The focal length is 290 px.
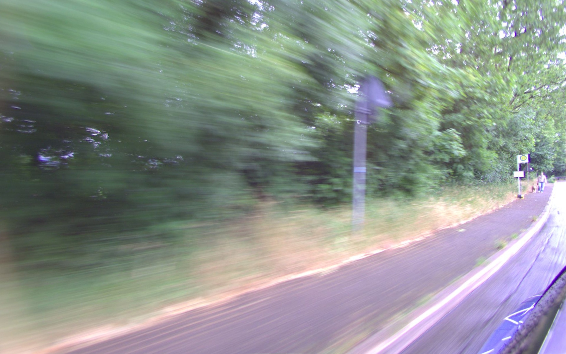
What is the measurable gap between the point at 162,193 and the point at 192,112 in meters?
1.18

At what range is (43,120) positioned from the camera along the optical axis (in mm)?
3744

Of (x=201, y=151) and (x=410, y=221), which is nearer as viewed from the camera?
(x=201, y=151)

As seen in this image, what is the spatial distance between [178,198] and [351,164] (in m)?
4.84

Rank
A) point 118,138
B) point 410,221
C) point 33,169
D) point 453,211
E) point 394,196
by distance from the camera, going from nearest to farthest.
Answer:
point 118,138, point 33,169, point 410,221, point 453,211, point 394,196

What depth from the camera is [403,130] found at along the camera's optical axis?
6.86m

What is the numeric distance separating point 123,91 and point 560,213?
15.4 metres

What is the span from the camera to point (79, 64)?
1730 millimetres

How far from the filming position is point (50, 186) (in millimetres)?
3732

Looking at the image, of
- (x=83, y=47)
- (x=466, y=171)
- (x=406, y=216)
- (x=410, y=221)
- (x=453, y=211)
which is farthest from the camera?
(x=466, y=171)

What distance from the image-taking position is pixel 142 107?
253cm

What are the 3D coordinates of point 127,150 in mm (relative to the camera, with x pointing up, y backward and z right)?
(248, -3307, -1715)

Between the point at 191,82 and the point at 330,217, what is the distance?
16.4 ft

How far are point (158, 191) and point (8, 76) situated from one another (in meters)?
2.35

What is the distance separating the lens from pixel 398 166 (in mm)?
9061

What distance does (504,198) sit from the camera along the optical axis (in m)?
13.3

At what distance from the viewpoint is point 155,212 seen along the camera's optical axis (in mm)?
3921

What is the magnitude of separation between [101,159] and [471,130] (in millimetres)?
12996

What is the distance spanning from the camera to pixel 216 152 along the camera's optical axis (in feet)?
15.5

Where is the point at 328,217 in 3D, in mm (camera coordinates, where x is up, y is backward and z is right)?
(-981, -6853, 1159)

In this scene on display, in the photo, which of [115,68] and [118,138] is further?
[118,138]

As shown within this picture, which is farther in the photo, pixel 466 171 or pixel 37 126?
pixel 466 171

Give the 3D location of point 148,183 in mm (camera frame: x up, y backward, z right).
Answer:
(-122, -3658, -1630)
